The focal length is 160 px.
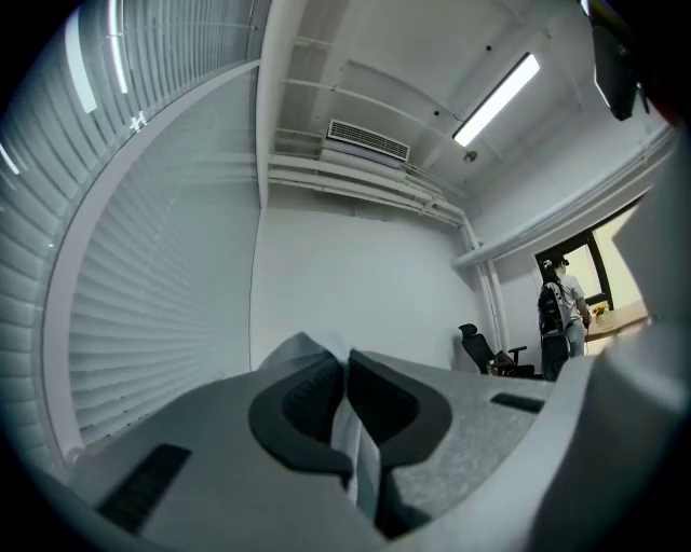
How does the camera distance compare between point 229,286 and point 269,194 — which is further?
point 269,194

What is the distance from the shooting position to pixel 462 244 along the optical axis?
2633 millimetres

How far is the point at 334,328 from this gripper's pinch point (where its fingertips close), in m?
1.42

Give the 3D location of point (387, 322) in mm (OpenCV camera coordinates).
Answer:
(434, 545, 1673)

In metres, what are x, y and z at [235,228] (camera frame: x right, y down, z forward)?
(-0.561, -0.225, 0.722)

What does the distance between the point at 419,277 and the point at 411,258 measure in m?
0.29

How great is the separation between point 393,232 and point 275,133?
1.90 meters

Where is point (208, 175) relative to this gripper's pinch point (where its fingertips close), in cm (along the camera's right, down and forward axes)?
(-43.4, -35.5, 26.0)

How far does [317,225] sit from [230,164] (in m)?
1.30

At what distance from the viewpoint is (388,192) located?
1.88 m

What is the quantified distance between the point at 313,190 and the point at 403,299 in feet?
5.92

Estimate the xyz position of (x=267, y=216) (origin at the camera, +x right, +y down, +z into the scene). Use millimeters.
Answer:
(-849, -603, 1599)

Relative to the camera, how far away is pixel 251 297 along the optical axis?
106.2 cm

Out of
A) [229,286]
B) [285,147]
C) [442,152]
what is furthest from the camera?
[442,152]

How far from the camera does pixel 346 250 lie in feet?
5.96

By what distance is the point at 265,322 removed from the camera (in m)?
1.19

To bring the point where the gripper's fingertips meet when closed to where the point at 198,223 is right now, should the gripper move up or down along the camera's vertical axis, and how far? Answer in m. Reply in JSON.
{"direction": "up", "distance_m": 0.193}

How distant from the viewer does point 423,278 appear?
2.11 metres

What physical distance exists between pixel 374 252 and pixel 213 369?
1822mm

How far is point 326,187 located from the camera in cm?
167.3

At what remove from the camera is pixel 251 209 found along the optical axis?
1.01 m

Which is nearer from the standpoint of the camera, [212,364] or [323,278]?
[212,364]

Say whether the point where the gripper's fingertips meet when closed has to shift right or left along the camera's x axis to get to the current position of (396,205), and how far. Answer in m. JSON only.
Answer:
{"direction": "right", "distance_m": 0.664}

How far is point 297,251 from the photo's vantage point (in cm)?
158.1

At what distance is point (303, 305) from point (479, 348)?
2210 millimetres

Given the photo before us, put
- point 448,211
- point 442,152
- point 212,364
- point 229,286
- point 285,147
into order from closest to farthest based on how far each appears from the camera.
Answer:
point 212,364
point 229,286
point 285,147
point 442,152
point 448,211

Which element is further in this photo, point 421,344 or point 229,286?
point 421,344
